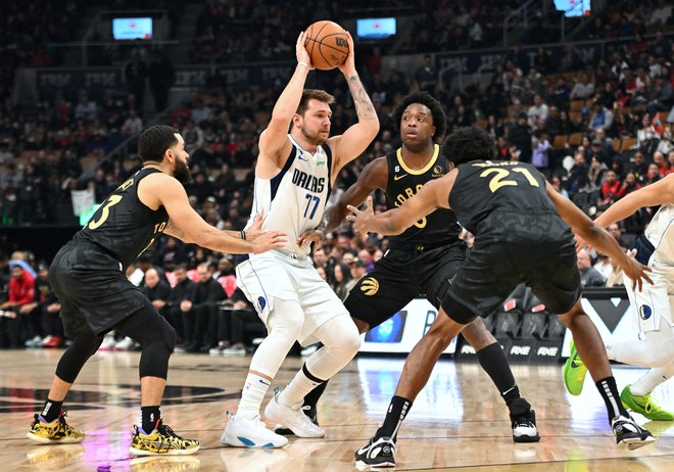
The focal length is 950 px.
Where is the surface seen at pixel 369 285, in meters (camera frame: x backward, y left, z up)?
(-7.01, -0.24, -0.37)

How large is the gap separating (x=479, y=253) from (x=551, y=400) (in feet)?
11.9

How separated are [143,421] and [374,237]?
1221 cm

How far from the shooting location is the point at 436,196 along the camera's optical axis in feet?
18.8

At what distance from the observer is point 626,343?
7285mm

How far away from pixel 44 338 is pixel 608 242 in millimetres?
14475

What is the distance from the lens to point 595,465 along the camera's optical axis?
17.5 ft

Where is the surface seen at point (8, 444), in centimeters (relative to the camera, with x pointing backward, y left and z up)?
(-623, 216, -137)

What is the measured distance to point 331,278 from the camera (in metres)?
15.4

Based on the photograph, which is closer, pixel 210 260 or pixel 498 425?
pixel 498 425

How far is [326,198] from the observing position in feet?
21.8

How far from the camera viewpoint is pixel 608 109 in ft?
66.0

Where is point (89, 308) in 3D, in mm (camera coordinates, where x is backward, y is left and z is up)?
(-6016, 1574, -458)

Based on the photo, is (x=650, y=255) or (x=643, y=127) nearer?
(x=650, y=255)

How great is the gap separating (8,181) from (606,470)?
22.1 m

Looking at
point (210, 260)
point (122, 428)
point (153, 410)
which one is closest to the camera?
point (153, 410)

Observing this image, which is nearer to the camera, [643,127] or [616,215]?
[616,215]

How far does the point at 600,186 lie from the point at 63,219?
13.2 meters

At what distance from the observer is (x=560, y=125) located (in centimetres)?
2042

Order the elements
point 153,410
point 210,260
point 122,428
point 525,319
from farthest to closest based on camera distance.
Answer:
1. point 210,260
2. point 525,319
3. point 122,428
4. point 153,410

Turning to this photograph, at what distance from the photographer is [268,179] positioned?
20.9 feet

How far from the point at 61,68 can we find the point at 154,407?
86.4 ft

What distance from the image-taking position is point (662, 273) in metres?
7.21
